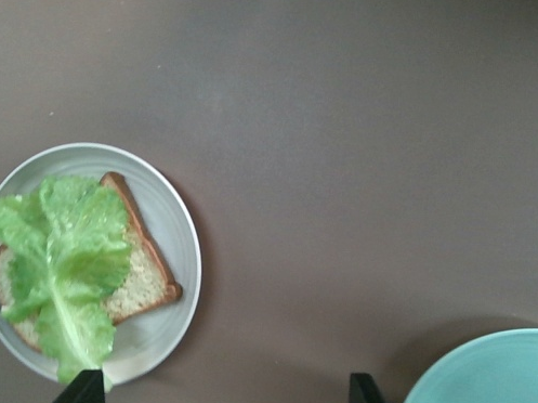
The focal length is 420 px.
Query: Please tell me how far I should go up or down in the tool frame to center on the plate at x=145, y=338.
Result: Down by 5.0 cm
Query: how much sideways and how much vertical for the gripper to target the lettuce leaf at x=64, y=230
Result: Left by 13.5 cm, up by 4.1 cm
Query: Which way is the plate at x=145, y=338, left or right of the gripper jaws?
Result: Left
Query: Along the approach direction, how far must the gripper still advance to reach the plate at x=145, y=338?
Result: 17.5 cm
